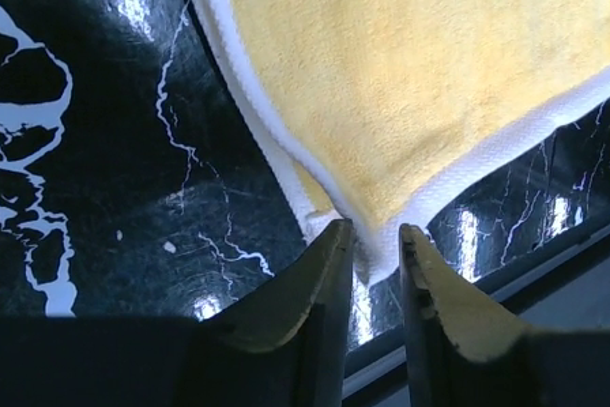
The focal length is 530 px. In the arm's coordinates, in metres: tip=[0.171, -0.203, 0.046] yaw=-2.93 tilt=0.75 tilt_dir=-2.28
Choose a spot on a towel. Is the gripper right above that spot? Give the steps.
Towel: at (417, 3)
Spot straight below the gripper: (322, 195)
Error right in the image ~ 0.037 m
Error up in the image ~ 0.057 m
Image right, in the arm's axes = (cos(yaw), sin(yaw)) = (cos(-2.93), sin(-2.93)) = (-0.978, -0.210)
Image up, in the arm's axes = (-sin(yaw), cos(yaw)) = (0.210, -0.978)
Move = error right * image right + error up * image up = 0.037 * (-0.978, -0.210) + 0.057 * (0.210, -0.978) = (-0.024, -0.064) m
New position = tip + move = (0.171, -0.203) + (-0.024, -0.064) = (0.147, -0.267) m
Distance to move = sqrt((-0.024)**2 + (-0.064)**2) = 0.068 m
Lined up (within 0.02 m)? 0.068 >= 0.02, so no
